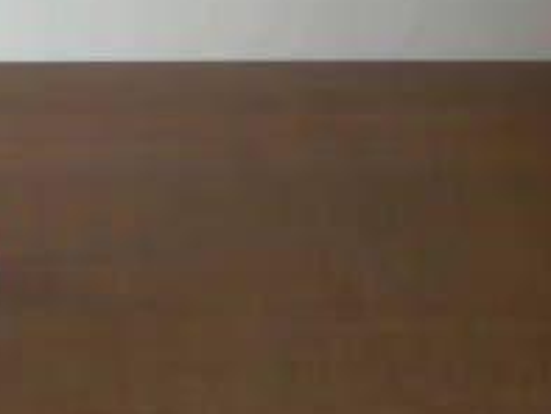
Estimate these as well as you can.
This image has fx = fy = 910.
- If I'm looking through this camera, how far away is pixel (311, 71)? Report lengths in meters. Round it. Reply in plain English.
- The range from the camera to pixel (311, 71) is 0.62 m.
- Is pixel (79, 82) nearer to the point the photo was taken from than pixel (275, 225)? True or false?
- false
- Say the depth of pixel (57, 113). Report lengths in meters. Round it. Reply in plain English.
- Pixel (57, 113) has a depth from the camera of 0.54 m.
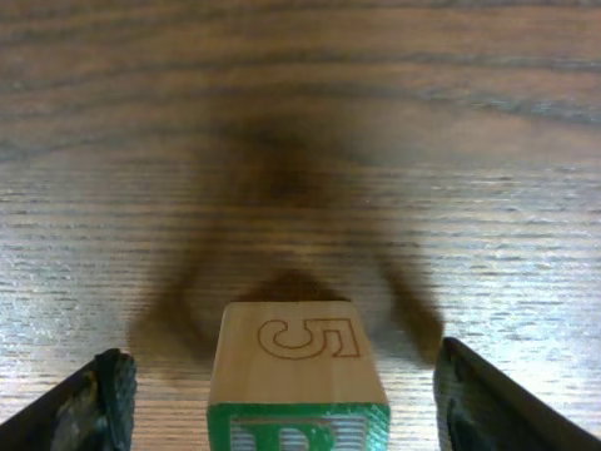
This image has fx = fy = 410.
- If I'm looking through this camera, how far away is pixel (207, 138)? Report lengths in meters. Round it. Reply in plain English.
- The range from the camera to pixel (207, 138) is 0.08 m.
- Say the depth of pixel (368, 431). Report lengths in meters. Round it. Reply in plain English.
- Pixel (368, 431) has a depth from the camera of 0.07 m.
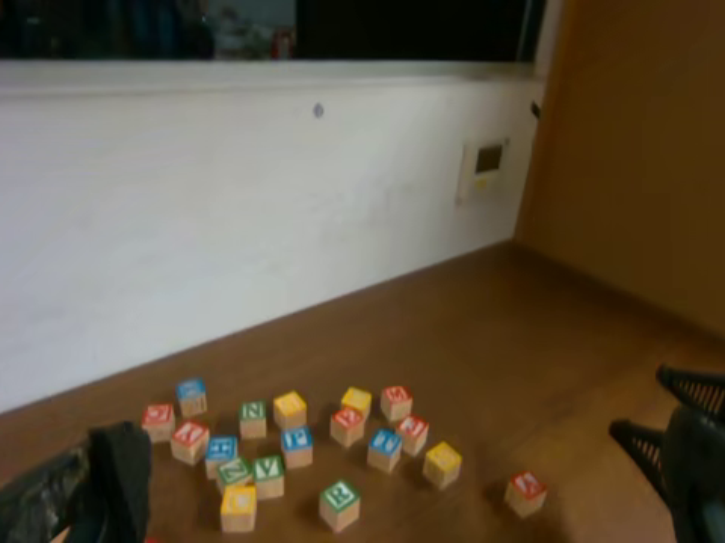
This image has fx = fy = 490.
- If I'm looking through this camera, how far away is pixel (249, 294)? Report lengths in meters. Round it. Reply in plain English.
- The range from the camera to pixel (249, 294) is 0.76 m.
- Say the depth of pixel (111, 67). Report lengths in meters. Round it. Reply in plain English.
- Pixel (111, 67) has a depth from the camera of 0.52 m.
